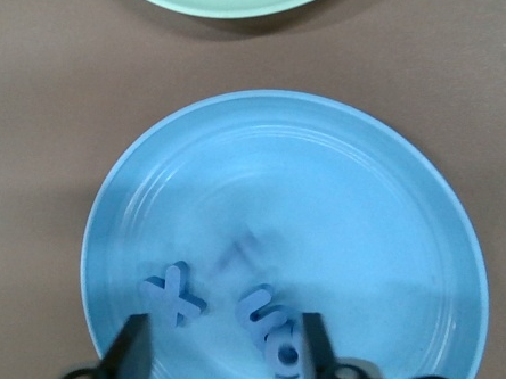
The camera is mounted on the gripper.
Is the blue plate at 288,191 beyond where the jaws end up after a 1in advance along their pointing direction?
yes

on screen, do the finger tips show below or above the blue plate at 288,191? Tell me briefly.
In the picture, the finger tips are below the blue plate at 288,191.

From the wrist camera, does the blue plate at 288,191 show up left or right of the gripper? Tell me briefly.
To line up with the blue plate at 288,191, the gripper must shift right.

